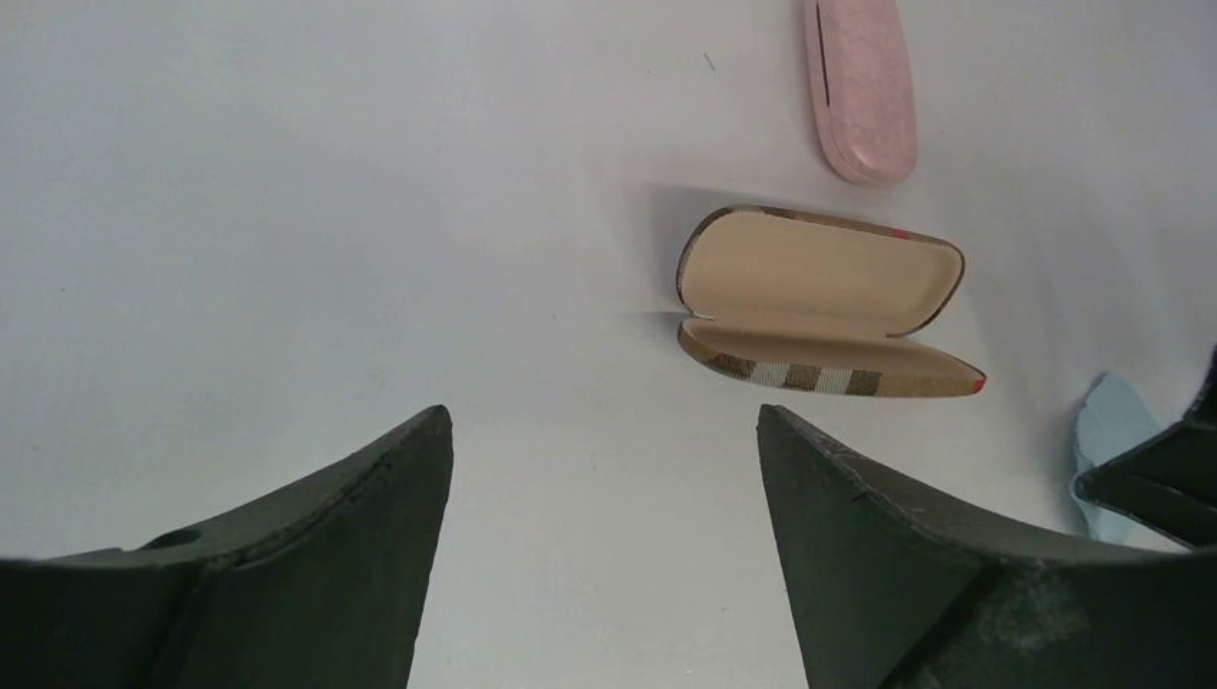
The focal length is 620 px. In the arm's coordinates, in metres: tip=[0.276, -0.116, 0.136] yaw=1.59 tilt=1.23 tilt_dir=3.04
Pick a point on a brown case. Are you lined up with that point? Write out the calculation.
Brown case: pixel (808, 287)
Where the gripper would land if lowered straight down: (511, 480)
Error right in the image ≈ 0.143 m
Error up in the image ≈ 0.098 m
Image right, in the arm's axes = (cos(yaw), sin(yaw)) = (cos(1.59), sin(1.59)) = (-0.019, 1.000)
Image up, in the arm's axes = (-sin(yaw), cos(yaw)) = (-1.000, -0.019)
Move = error right × image right + error up × image up = 0.143 × (-0.019, 1.000) + 0.098 × (-1.000, -0.019) = (-0.101, 0.141) m
New position = tip + move = (0.276, -0.116) + (-0.101, 0.141) = (0.175, 0.025) m
Length of the move = √((-0.101)² + 0.141²) = 0.173 m
Lined up (within 0.02 m)? 0.173 ≥ 0.02, so no
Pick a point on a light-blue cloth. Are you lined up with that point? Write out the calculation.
Light-blue cloth: pixel (1117, 424)
Where the gripper would land if lowered straight down: (511, 480)
Error right in the image ≈ 0.391 m
Error up in the image ≈ 0.048 m
Image right, in the arm's axes = (cos(yaw), sin(yaw)) = (cos(1.59), sin(1.59)) = (-0.019, 1.000)
Image up, in the arm's axes = (-sin(yaw), cos(yaw)) = (-1.000, -0.019)
Move = error right × image right + error up × image up = 0.391 × (-0.019, 1.000) + 0.048 × (-1.000, -0.019) = (-0.055, 0.390) m
New position = tip + move = (0.276, -0.116) + (-0.055, 0.390) = (0.221, 0.274) m
Length of the move = √((-0.055)² + 0.390²) = 0.394 m
Lined up (within 0.02 m)? 0.394 ≥ 0.02, so no
